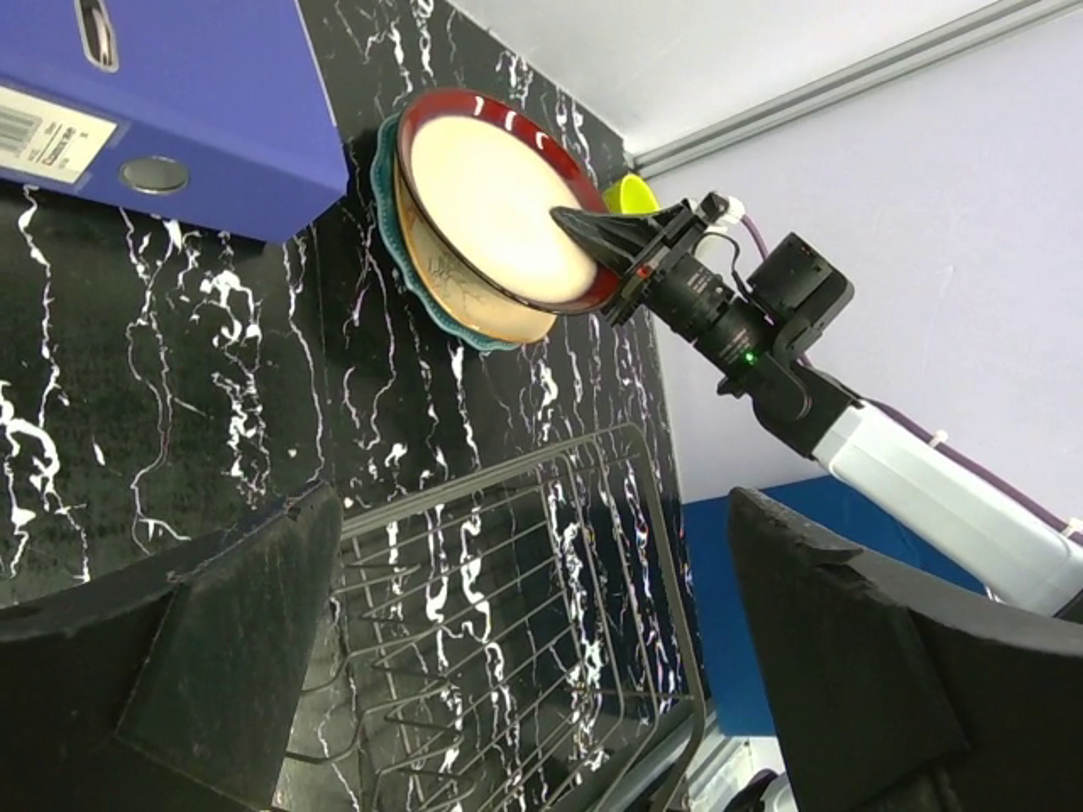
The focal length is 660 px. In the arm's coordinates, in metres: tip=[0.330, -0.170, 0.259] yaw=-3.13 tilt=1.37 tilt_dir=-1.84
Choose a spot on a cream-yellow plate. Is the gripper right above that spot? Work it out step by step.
Cream-yellow plate: at (464, 295)
Spot straight below the gripper: (78, 566)
Error right in the picture ≈ 0.181 m
Error up in the picture ≈ 0.207 m
Picture right, in the arm's axes = (cos(yaw), sin(yaw)) = (cos(-3.13), sin(-3.13)) = (-1.000, -0.012)
Picture up, in the arm's axes = (-sin(yaw), cos(yaw)) = (0.012, -1.000)
Move = error right * picture right + error up * picture up = 0.181 * (-1.000, -0.012) + 0.207 * (0.012, -1.000) = (-0.179, -0.209) m
New position = tip + move = (0.330, -0.170) + (-0.179, -0.209) = (0.151, -0.379) m
Length of the move = sqrt((-0.179)^2 + (-0.209)^2) = 0.275 m
Lined up (within 0.02 m)? 0.275 >= 0.02, so no
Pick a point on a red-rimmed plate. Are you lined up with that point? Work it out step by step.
Red-rimmed plate: at (430, 105)
Spot straight below the gripper: (78, 566)
Error right in the picture ≈ 0.134 m
Error up in the picture ≈ 0.343 m
Picture right, in the arm's axes = (cos(yaw), sin(yaw)) = (cos(-3.13), sin(-3.13)) = (-1.000, -0.012)
Picture up, in the arm's axes = (-sin(yaw), cos(yaw)) = (0.012, -1.000)
Move = error right * picture right + error up * picture up = 0.134 * (-1.000, -0.012) + 0.343 * (0.012, -1.000) = (-0.130, -0.345) m
New position = tip + move = (0.330, -0.170) + (-0.130, -0.345) = (0.200, -0.515) m
Length of the move = sqrt((-0.130)^2 + (-0.345)^2) = 0.369 m
Lined up (within 0.02 m)? 0.369 >= 0.02, so no
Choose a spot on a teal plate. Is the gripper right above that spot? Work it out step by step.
Teal plate: at (381, 170)
Spot straight below the gripper: (78, 566)
Error right in the picture ≈ 0.111 m
Error up in the picture ≈ 0.278 m
Picture right, in the arm's axes = (cos(yaw), sin(yaw)) = (cos(-3.13), sin(-3.13)) = (-1.000, -0.012)
Picture up, in the arm's axes = (-sin(yaw), cos(yaw)) = (0.012, -1.000)
Move = error right * picture right + error up * picture up = 0.111 * (-1.000, -0.012) + 0.278 * (0.012, -1.000) = (-0.108, -0.279) m
New position = tip + move = (0.330, -0.170) + (-0.108, -0.279) = (0.222, -0.449) m
Length of the move = sqrt((-0.108)^2 + (-0.279)^2) = 0.299 m
Lined up (within 0.02 m)? 0.299 >= 0.02, so no
